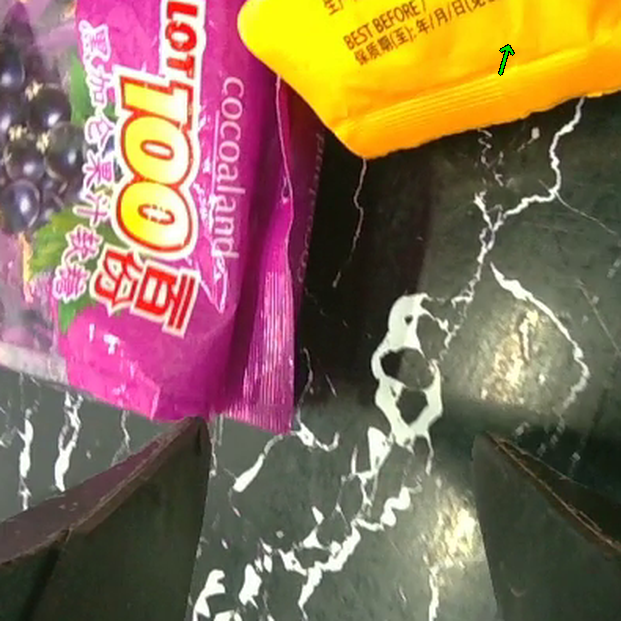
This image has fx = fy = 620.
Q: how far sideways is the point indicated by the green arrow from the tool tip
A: From here, 0.034 metres right.
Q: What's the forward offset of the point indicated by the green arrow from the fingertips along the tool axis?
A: The point indicated by the green arrow: 0.041 metres.
